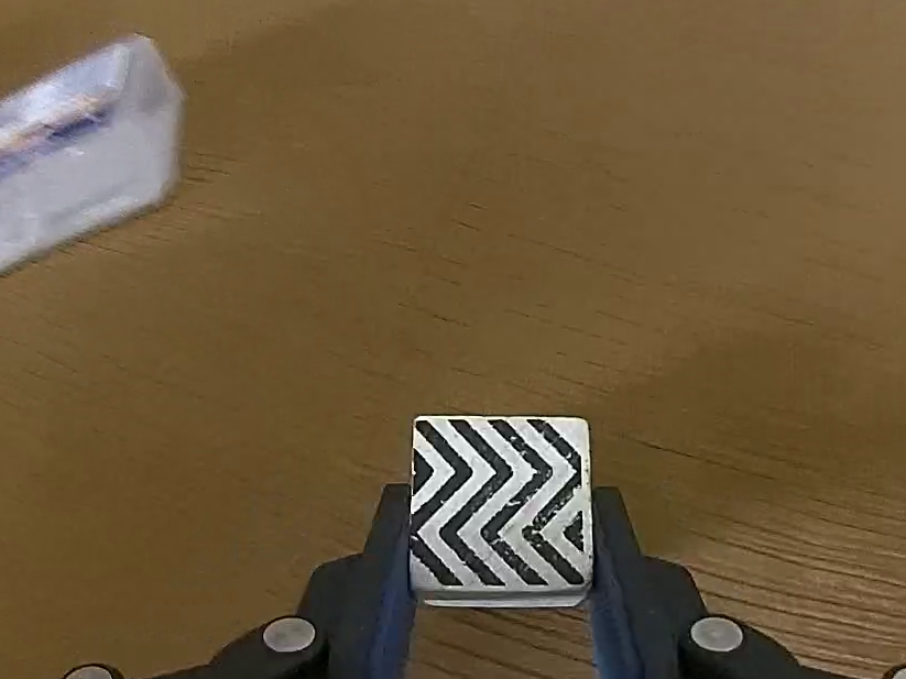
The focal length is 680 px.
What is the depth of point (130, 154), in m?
0.181
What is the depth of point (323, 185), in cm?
18.5
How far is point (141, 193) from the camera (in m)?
0.183
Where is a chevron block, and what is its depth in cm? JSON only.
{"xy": [501, 488], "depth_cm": 10.3}
